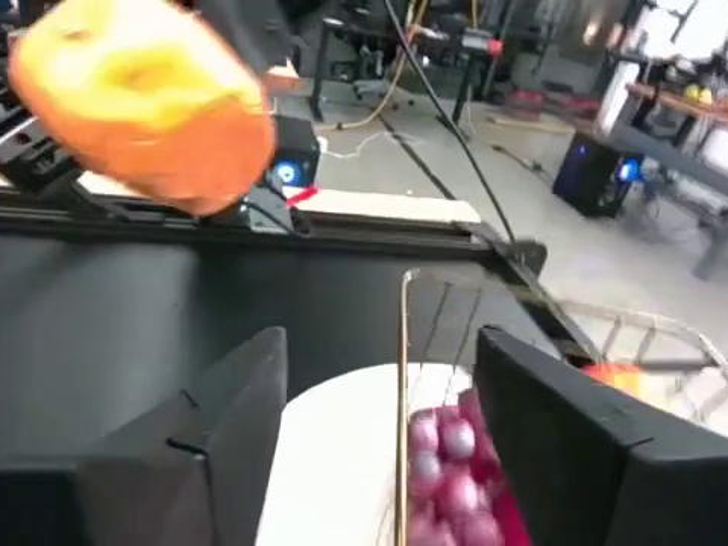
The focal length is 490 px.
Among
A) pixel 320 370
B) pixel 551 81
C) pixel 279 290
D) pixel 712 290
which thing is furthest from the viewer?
pixel 551 81

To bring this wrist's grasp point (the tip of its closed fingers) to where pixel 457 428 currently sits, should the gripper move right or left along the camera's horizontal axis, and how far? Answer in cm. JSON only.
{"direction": "right", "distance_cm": 4.9}

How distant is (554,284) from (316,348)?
2252mm

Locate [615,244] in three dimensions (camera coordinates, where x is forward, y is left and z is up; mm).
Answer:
(3059, -1526, 171)

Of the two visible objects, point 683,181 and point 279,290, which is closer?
point 279,290

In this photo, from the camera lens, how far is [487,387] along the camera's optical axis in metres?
0.098

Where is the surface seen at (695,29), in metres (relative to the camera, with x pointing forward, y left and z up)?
(3.472, -2.292, 1.685)

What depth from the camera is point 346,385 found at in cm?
41.5

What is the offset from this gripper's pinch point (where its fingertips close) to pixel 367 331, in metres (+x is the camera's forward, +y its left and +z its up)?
(0.379, 0.003, -0.039)

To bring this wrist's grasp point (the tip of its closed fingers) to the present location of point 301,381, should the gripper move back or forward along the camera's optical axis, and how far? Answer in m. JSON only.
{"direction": "forward", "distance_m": 0.304}

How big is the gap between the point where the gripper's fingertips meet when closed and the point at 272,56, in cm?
17.4

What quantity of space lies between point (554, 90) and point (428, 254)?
455.9 centimetres

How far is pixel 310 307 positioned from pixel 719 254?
317.0 cm

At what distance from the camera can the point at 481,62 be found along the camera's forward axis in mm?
4023

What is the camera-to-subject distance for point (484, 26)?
4026mm

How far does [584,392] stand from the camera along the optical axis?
0.075 meters

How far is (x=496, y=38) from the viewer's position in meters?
3.893

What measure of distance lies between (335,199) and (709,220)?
3155mm

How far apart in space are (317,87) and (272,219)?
150.05 inches

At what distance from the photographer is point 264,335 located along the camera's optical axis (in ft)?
0.331

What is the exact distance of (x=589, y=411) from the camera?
0.069 metres

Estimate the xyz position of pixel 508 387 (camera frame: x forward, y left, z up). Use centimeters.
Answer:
(8.9, -2.6, -2.0)

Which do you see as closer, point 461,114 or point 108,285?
point 108,285

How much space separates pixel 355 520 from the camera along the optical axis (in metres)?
0.316

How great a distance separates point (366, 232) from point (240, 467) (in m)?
0.579

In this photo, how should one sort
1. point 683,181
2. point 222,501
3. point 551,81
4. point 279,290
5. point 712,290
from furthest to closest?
point 551,81 → point 683,181 → point 712,290 → point 279,290 → point 222,501
